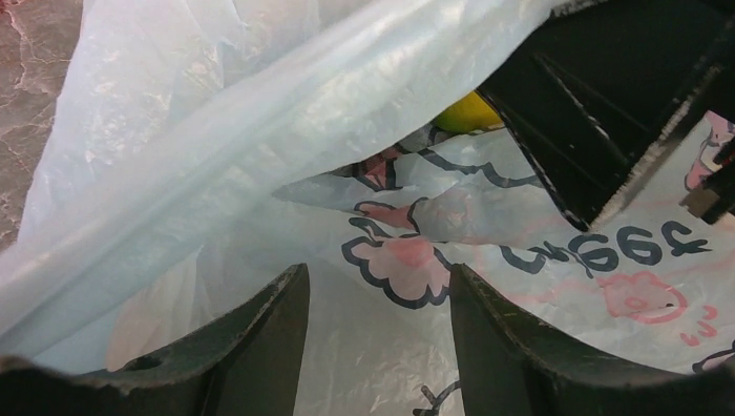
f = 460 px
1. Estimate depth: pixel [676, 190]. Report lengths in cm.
23.4 centimetres.
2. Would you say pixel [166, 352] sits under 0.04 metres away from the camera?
No.
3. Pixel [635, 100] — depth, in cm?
10.8 centimetres.
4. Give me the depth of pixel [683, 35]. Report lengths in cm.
9.6 centimetres.
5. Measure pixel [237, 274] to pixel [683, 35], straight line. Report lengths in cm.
13.7 centimetres.
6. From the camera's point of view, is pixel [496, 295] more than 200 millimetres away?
No.
